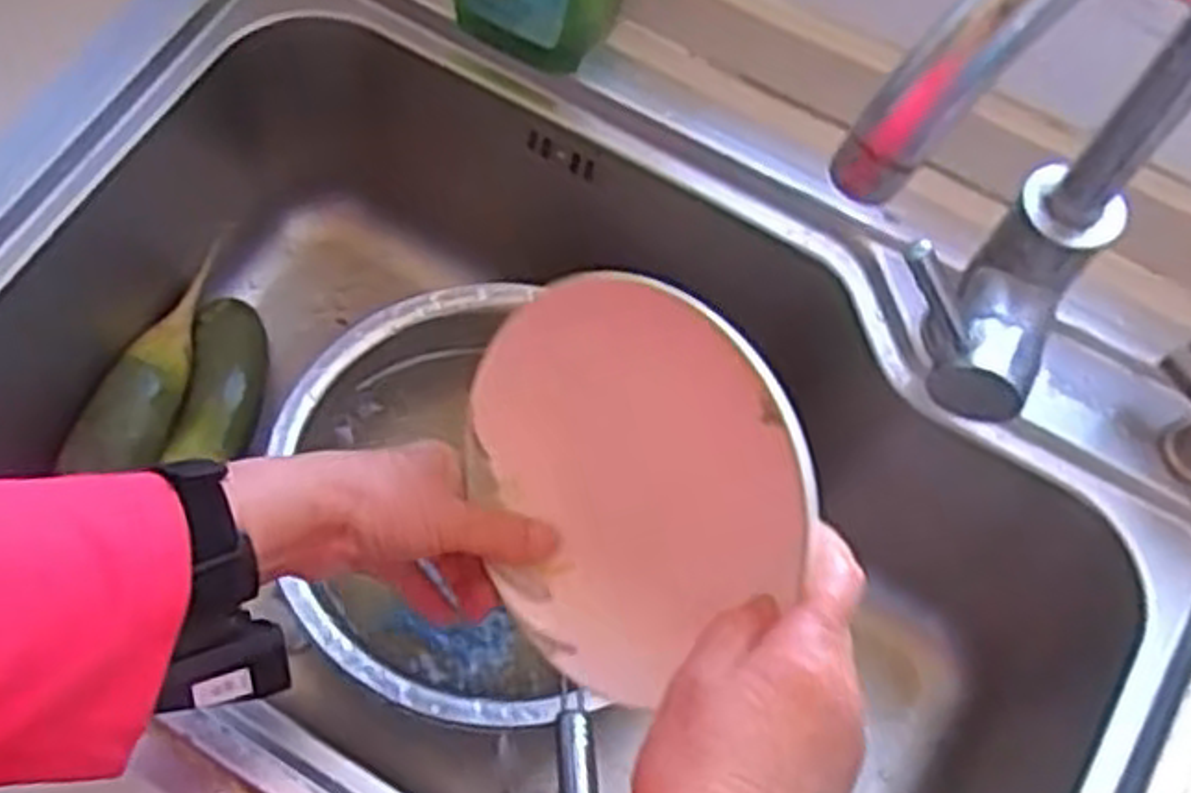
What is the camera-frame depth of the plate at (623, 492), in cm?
48.9
